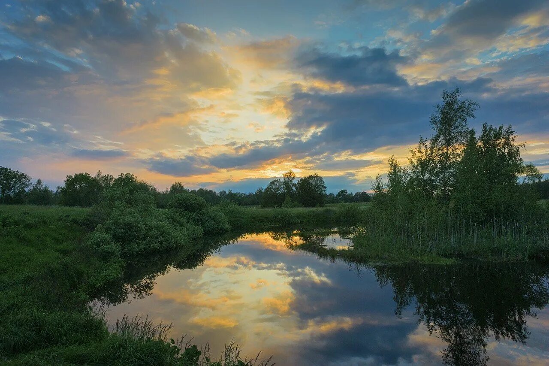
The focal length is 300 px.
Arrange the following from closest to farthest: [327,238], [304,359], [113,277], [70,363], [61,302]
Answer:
[70,363]
[304,359]
[61,302]
[113,277]
[327,238]

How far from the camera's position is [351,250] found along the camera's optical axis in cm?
2155

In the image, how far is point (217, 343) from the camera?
28.9ft

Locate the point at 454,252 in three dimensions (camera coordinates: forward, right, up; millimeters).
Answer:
(18922, 11313, -4331)

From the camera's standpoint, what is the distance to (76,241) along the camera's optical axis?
18.5 m

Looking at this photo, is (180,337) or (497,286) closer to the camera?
(180,337)

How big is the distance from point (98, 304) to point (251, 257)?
1215 cm

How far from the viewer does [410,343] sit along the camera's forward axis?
8.78m

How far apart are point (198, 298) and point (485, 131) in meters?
26.8

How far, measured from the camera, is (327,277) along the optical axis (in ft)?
52.6

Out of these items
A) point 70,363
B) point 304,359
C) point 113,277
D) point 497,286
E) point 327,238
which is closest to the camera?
point 70,363

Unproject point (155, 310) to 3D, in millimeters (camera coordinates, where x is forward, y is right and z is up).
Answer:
(11586, -4588, -4892)

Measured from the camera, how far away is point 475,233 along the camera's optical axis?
19484 mm

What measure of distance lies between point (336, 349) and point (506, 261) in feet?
47.0

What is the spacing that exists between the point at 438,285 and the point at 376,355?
7.32 m

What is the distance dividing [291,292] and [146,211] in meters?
18.9

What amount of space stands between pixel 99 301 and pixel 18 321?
5849 millimetres

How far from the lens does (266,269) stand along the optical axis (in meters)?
18.6

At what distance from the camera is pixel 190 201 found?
37.0 metres

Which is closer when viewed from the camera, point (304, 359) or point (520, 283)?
point (304, 359)

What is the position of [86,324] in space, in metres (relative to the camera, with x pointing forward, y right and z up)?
(7.55, -4.70, -3.53)

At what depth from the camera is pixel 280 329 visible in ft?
32.3

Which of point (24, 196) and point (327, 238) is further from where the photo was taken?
point (24, 196)
